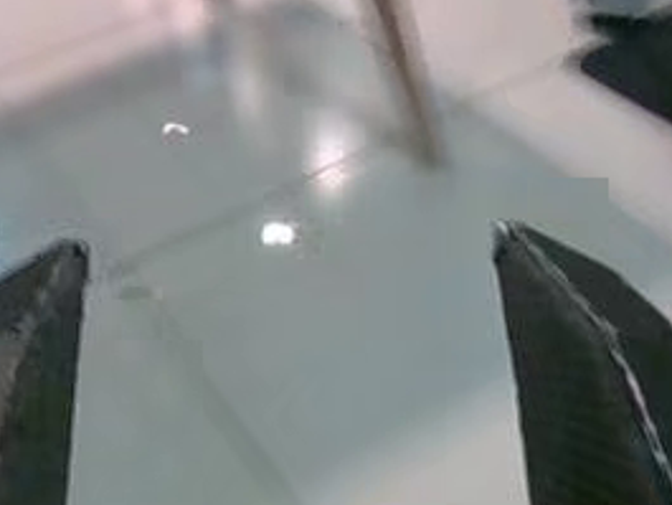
Given the spot at column 576, row 485 and the spot at column 219, row 389, the farther one from the lens is the spot at column 219, row 389.
Given the spot at column 394, row 8 and the spot at column 275, row 458, the farther one from the lens is the spot at column 394, row 8.
Given the spot at column 277, row 402 and the spot at column 549, row 348, the farther one from the lens is the spot at column 277, row 402.
The camera is separated from the spot at column 206, row 402 by 105.1 cm.
